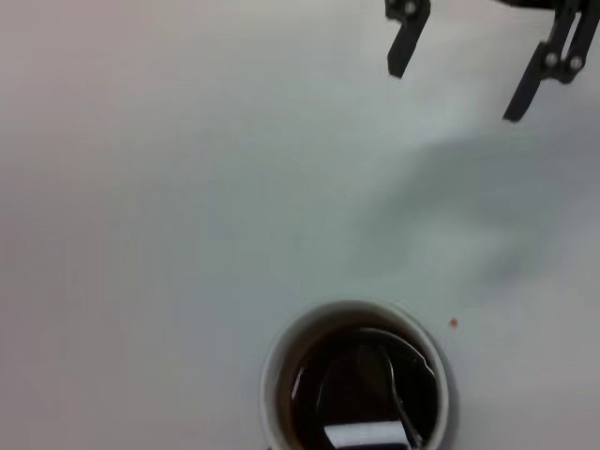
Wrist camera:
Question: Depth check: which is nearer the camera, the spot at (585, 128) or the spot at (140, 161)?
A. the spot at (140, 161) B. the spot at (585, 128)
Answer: B. the spot at (585, 128)

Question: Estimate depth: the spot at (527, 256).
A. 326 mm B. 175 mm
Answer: A. 326 mm

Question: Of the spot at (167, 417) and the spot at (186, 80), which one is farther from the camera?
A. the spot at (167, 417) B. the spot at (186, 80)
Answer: B. the spot at (186, 80)

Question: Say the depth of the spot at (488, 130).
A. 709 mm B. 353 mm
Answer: B. 353 mm

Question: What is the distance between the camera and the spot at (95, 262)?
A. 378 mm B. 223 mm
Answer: A. 378 mm

